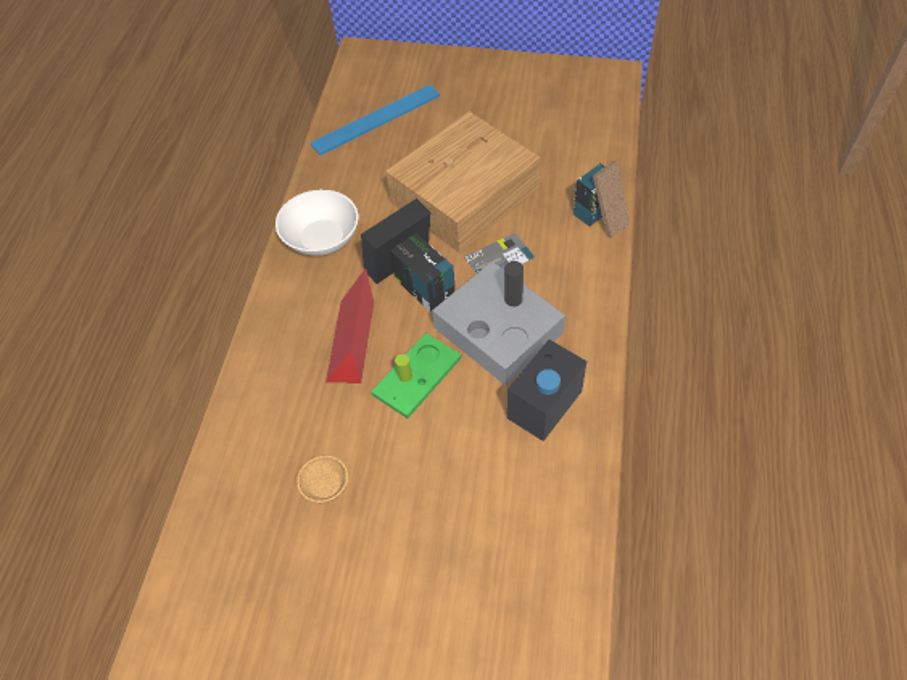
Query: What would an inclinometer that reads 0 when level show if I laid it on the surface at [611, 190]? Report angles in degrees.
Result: 66 degrees
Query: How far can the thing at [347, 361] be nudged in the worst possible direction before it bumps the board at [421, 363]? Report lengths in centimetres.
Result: 2.3cm
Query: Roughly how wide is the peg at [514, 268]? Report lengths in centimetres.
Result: 2.4cm
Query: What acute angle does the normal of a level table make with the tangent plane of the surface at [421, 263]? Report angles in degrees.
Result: 89 degrees
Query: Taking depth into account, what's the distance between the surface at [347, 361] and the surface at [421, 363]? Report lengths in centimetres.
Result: 9.8cm
